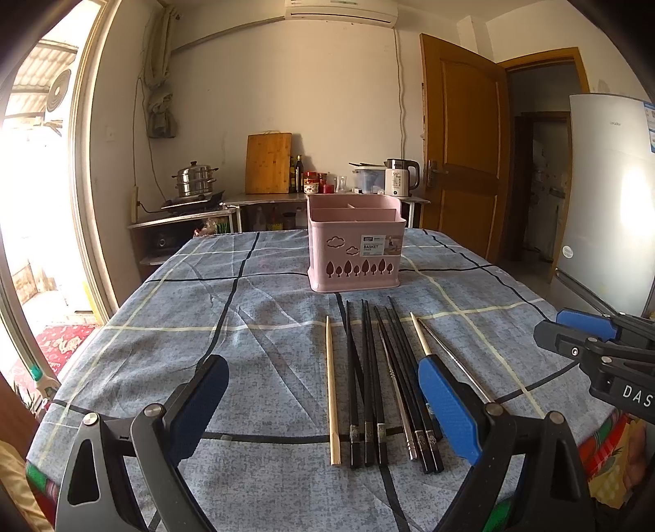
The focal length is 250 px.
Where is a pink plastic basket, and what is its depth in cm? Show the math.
Position in the image: (355, 231)
Edge pixels: (309, 243), (402, 242)
Size in pixels = √((402 - 309)² + (243 - 242)²) = 93 px
Real size ≈ 14.5 cm
Depth = focal length · real size / size in pixels = 250 · 14.5 / 93 = 39.0 cm
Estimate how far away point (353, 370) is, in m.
0.24
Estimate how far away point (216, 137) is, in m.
1.47
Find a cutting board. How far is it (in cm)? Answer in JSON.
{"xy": [269, 150], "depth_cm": 152.1}
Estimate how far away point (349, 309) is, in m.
0.34
